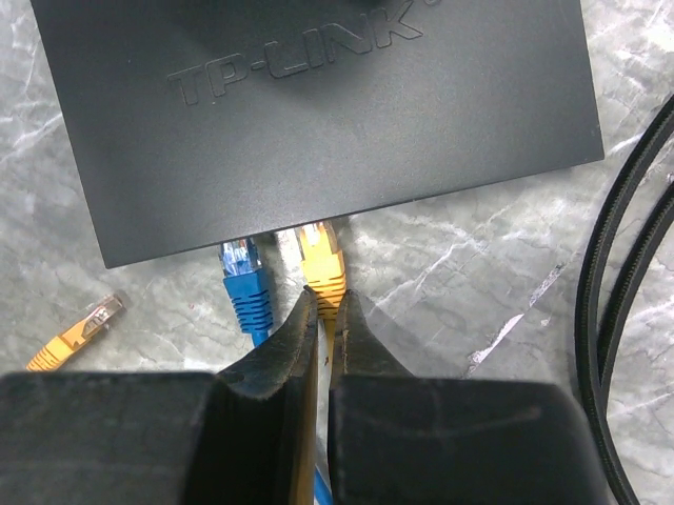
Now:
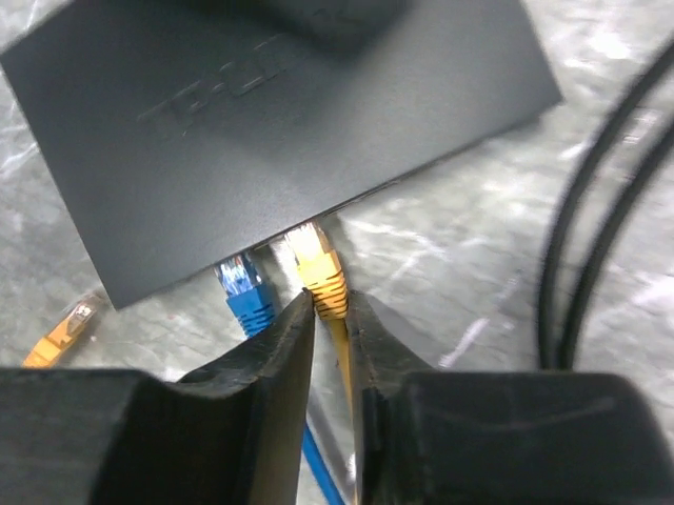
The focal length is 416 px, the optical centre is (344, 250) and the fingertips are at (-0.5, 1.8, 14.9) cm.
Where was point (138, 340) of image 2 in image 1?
[156, 329]
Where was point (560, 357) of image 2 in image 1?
[598, 355]
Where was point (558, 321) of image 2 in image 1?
[597, 318]
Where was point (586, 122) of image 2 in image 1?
[635, 117]
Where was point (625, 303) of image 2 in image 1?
[664, 302]
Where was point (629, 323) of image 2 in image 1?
[668, 322]
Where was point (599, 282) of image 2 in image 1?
[641, 280]
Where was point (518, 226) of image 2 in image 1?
[562, 221]
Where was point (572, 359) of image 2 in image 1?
[607, 357]
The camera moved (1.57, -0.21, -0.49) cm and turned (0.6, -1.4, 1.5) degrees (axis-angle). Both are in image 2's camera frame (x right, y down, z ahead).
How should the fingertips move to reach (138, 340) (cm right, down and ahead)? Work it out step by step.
In image 1: (156, 329)
Lens distortion: small
Without the rotation = (156, 329) rotated by (-0.6, 1.4, -1.5) degrees = (170, 337)
Shift in x = 170 - 138 = 32 px
Pixels from centre = 170 - 344 = -174 px
Depth = (focal length * move right - pixels from centre * move ahead) / shift = (416 * 1.57 - (-174) * (-0.49)) / 32 = (653.12 - 85.26) / 32 = 567.86 / 32 = 17.7 cm
Right of the camera = (x - centre x) * depth / focal length = (138 - 344) * 17.7 / 416 = -8.8 cm
Down from the camera = (y - centre y) * depth / focal length = (340 - 250) * 17.7 / 416 = 3.8 cm
From the fingertips = (right, down, depth) - fingertips = (-8.8, 3.8, 17.7) - (-0.5, 1.8, 14.9) = (-8.3, 2.0, 2.8) cm
Between the fingers? no
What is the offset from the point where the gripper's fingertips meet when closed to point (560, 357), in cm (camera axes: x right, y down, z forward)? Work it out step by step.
In image 1: (598, 355)
Lens distortion: small
Without the rotation = (598, 355) rotated by (-0.6, 1.4, -1.5) degrees = (616, 354)
Shift in x = 616 - 560 = 56 px
Pixels from centre = 616 - 344 = 272 px
Depth = (focal length * move right - pixels from centre * move ahead) / shift = (416 * 1.57 - 272 * (-0.49)) / 56 = (653.12 - (-133.28)) / 56 = 786.4 / 56 = 14.0 cm
Right of the camera = (x - centre x) * depth / focal length = (560 - 344) * 14.0 / 416 = 7.3 cm
Down from the camera = (y - centre y) * depth / focal length = (357 - 250) * 14.0 / 416 = 3.6 cm
From the fingertips = (right, down, depth) - fingertips = (7.3, 3.6, 14.0) - (-0.5, 1.8, 14.9) = (7.8, 1.8, -0.9) cm
Between the fingers? no
